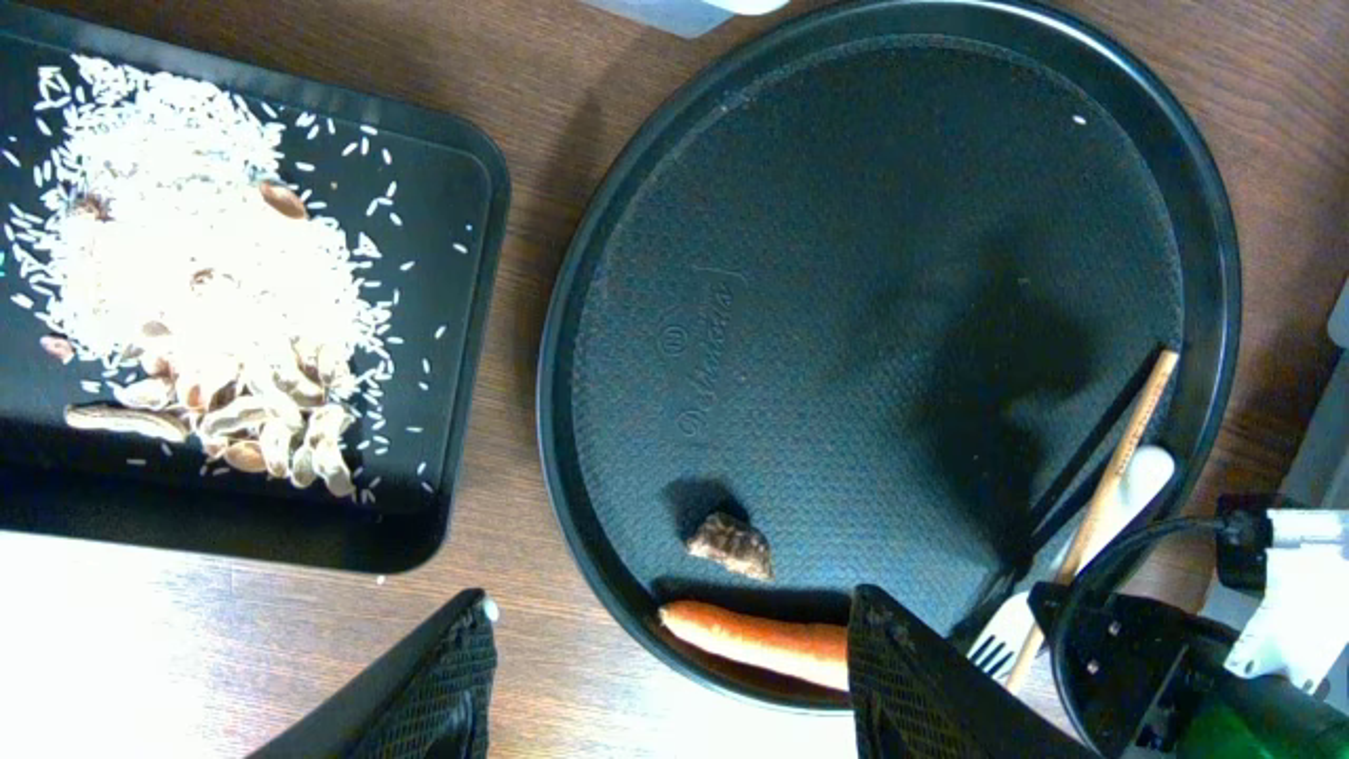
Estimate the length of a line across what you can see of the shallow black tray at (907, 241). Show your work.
True size ≈ 35.2 cm
Edges: (558, 518), (1197, 132)
Size in the image = √((1197 − 558)² + (518 − 132)²) = 747 px
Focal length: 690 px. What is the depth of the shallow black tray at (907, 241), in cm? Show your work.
Distance = focal length × true size ÷ size in the image = 690 × 35.2 ÷ 747 = 32.5 cm
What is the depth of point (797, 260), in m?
0.32
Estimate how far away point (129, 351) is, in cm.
27.7
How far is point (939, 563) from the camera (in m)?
0.38
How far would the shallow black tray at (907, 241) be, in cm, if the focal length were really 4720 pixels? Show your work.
Distance = focal length × true size ÷ size in the image = 4720 × 35.2 ÷ 747 = 222.4 cm
